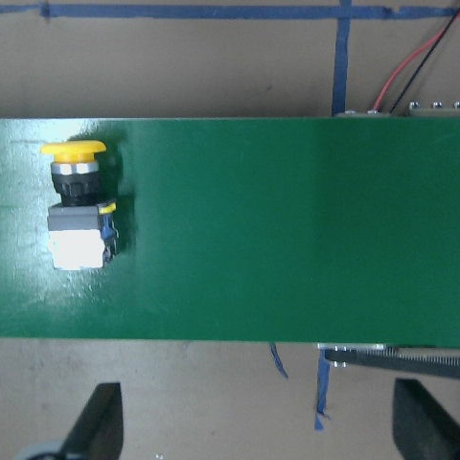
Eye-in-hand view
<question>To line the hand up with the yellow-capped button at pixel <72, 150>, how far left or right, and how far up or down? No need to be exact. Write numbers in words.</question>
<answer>One hundred five millimetres to the left, then ninety-three millimetres up</answer>
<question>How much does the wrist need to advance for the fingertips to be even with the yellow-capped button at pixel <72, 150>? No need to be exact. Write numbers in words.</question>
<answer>One hundred twenty-seven millimetres</answer>
